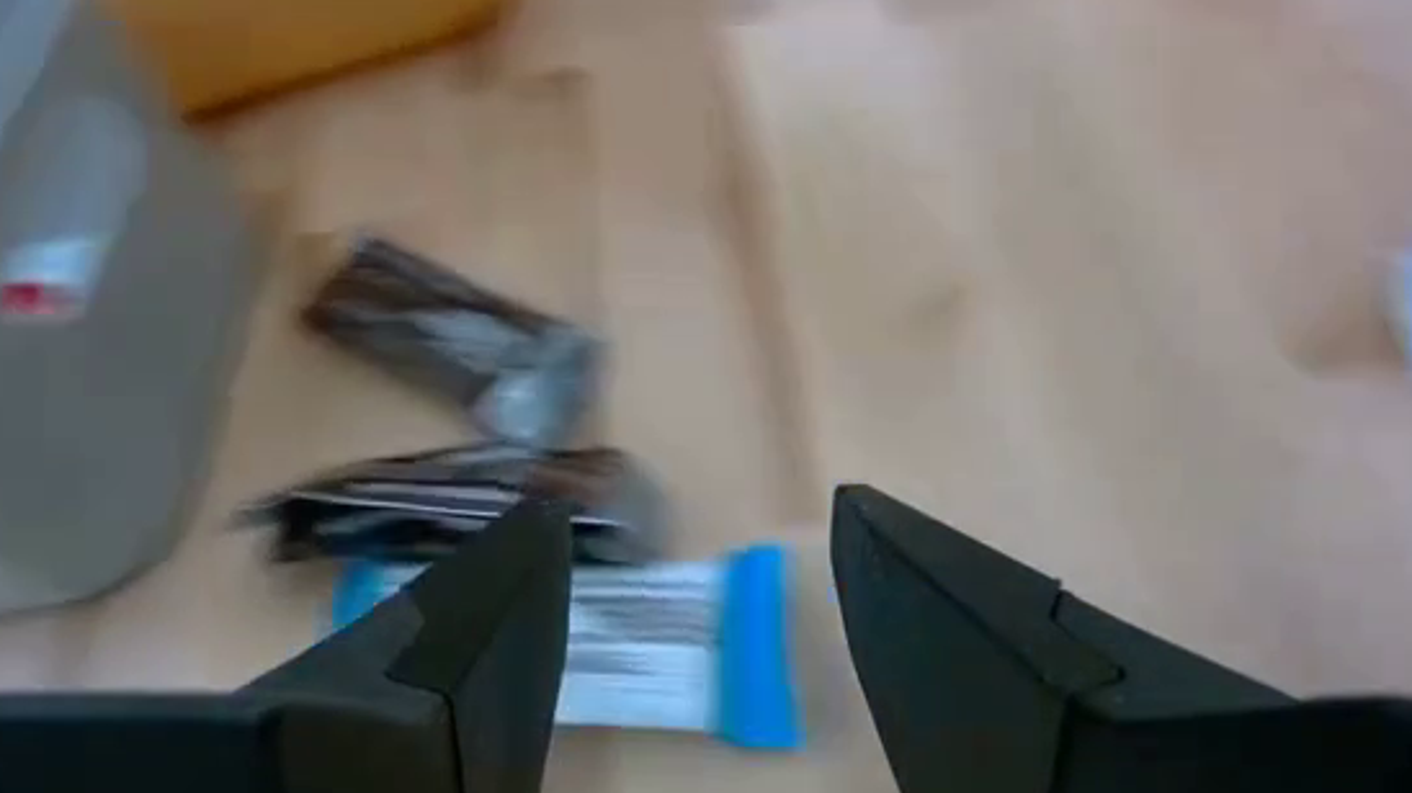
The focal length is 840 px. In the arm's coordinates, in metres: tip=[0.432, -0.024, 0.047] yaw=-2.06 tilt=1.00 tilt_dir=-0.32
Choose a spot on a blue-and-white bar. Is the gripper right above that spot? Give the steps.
Blue-and-white bar: at (660, 650)
Spot straight below the gripper: (749, 625)
Error right in the picture ≈ -0.015 m
Error up in the picture ≈ -0.004 m
Picture right, in the arm's axes = (cos(yaw), sin(yaw)) = (cos(-2.06), sin(-2.06)) = (-0.470, -0.883)
Picture up, in the arm's axes = (-sin(yaw), cos(yaw)) = (0.883, -0.470)
Move = error right · picture right + error up · picture up = -0.015 · (-0.470, -0.883) + (-0.004) · (0.883, -0.470) = (0.004, 0.015) m
New position = tip + move = (0.432, -0.024) + (0.004, 0.015) = (0.436, -0.009) m
Length of the move = √(0.004² + 0.015²) = 0.016 m
Lined up (within 0.02 m)? 0.016 < 0.02, so yes
